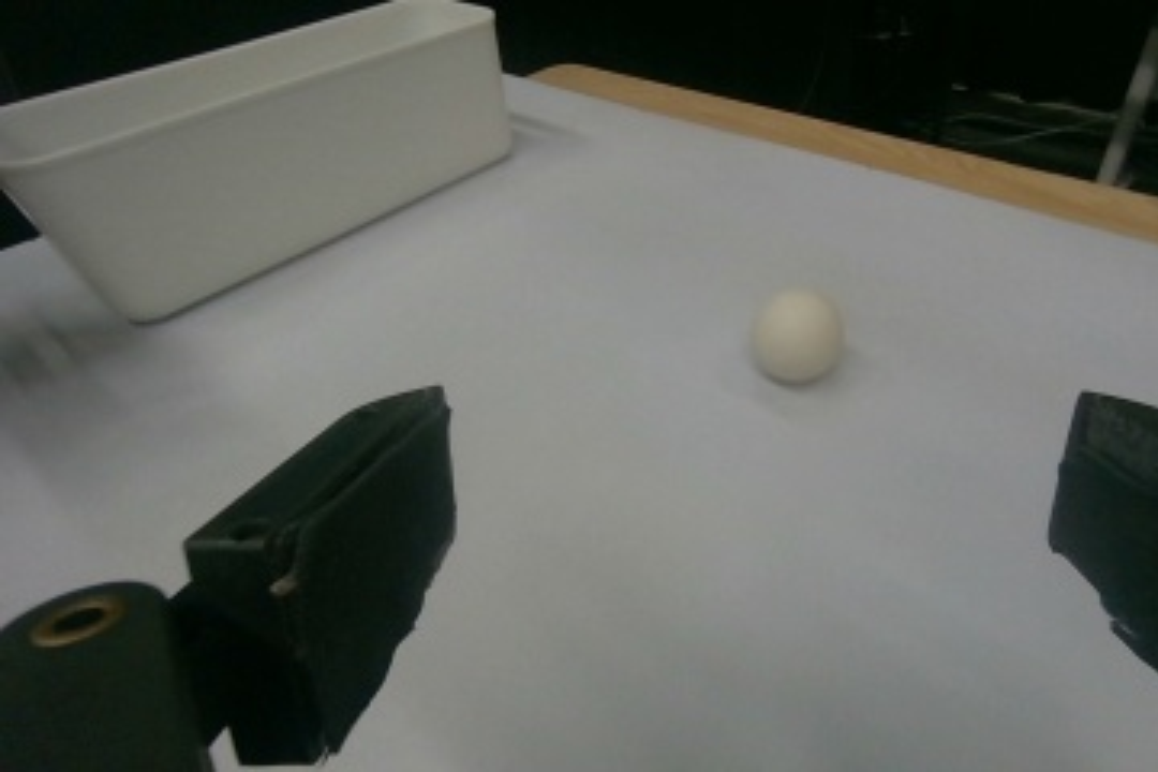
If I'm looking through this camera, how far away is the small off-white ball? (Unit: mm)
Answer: About 285 millimetres.
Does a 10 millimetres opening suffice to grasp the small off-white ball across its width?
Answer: No.
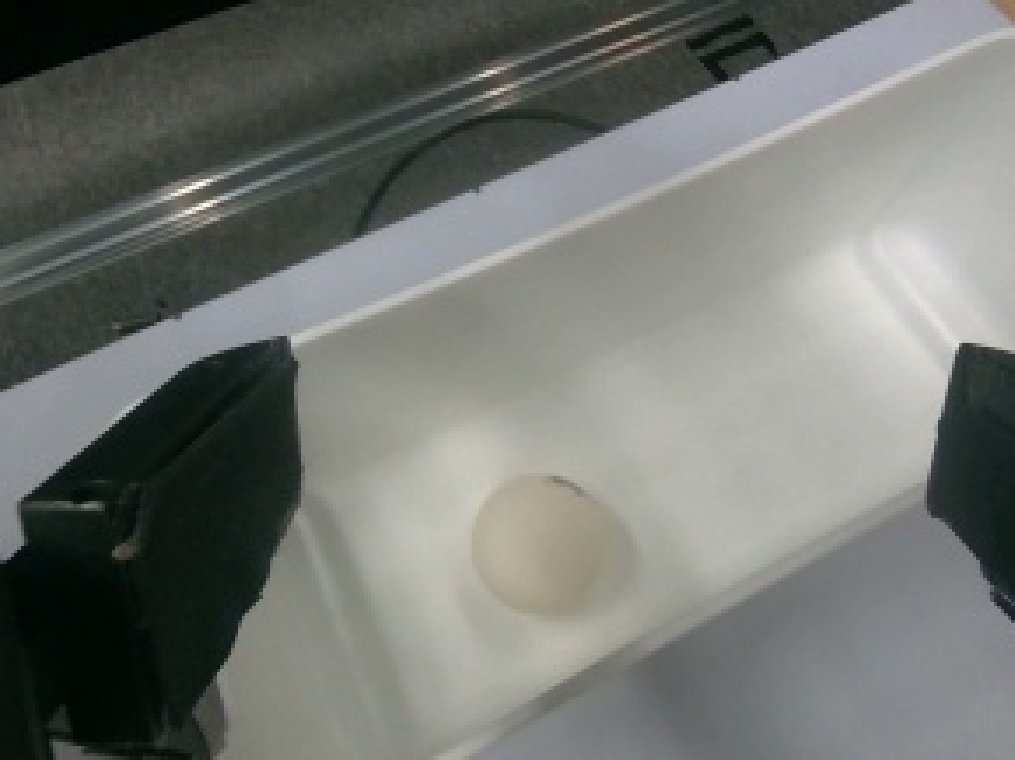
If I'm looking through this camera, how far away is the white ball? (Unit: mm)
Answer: About 248 millimetres.
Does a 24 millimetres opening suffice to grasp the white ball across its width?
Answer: No.
